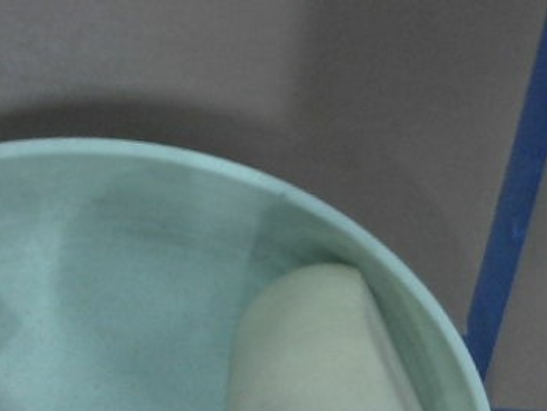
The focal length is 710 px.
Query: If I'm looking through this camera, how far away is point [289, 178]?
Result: Around 0.178 m.
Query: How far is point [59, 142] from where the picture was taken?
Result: 0.143 m.
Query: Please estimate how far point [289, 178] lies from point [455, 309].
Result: About 0.060 m.
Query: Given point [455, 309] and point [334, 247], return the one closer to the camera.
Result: Should be point [334, 247].
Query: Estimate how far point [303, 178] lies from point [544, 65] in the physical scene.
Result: About 0.066 m, straight-line.
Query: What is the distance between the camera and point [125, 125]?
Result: Looks like 0.169 m.
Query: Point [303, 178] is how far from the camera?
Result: Roughly 0.179 m.
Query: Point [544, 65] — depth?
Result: Roughly 0.178 m from the viewpoint.
